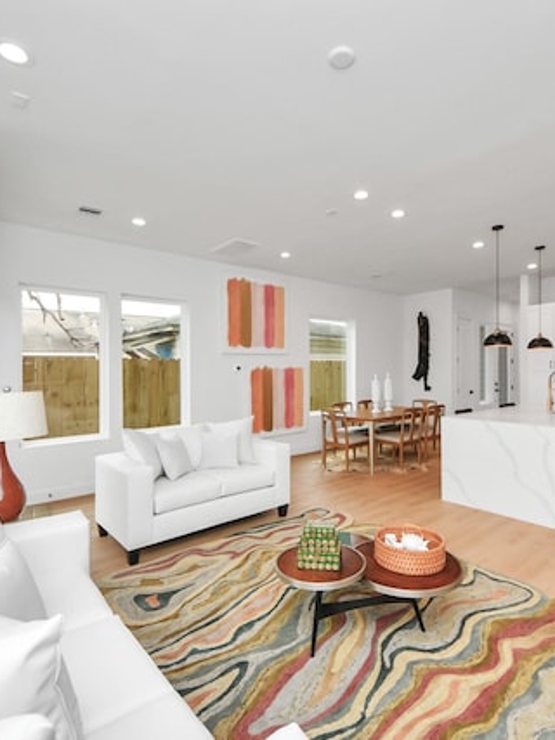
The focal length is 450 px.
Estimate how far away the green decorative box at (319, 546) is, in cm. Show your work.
Opposite edges: (319, 521), (319, 571)
True size ≈ 24.7 cm
Apparent size = 571 - 521 = 50 px
Depth = focal length × true size / apparent size = 450 × 24.7 / 50 = 222.3 cm
